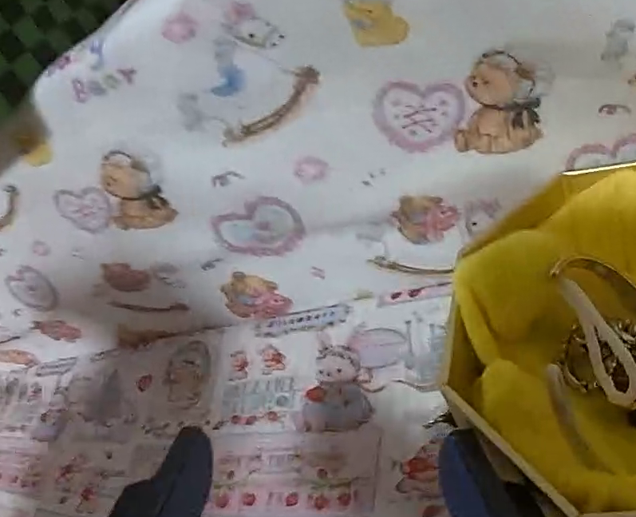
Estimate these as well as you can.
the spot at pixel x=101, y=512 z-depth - 181 mm.
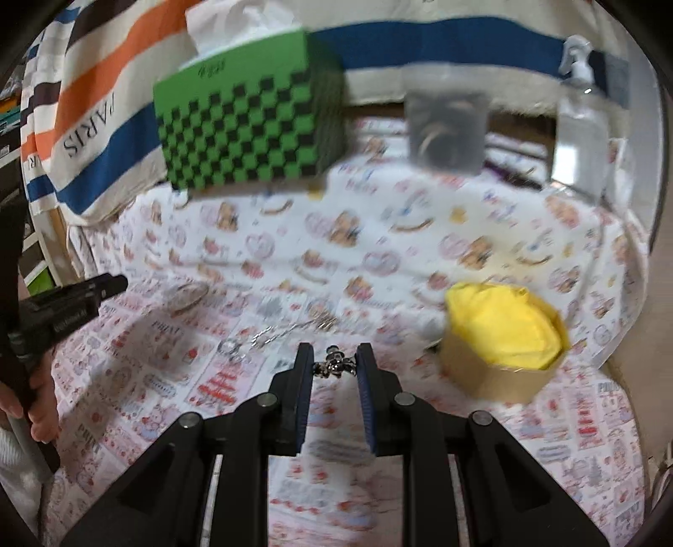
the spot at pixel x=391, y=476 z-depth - 133 mm.
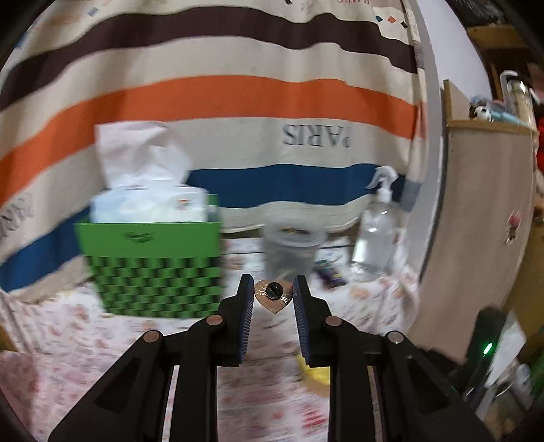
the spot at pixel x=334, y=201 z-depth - 340 mm.
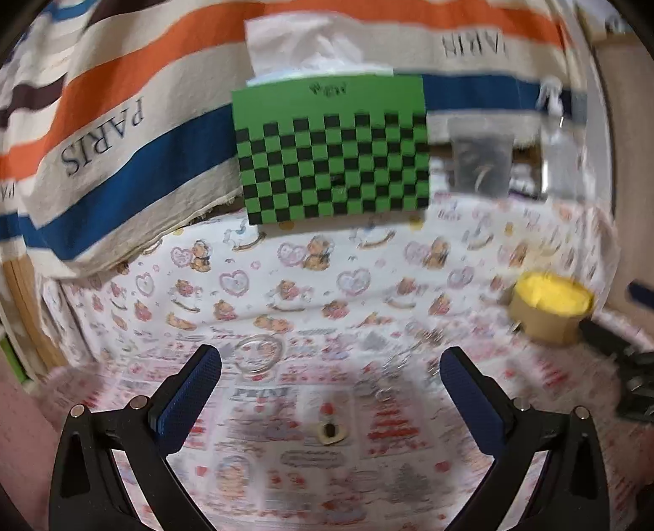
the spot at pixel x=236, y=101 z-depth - 186 mm.
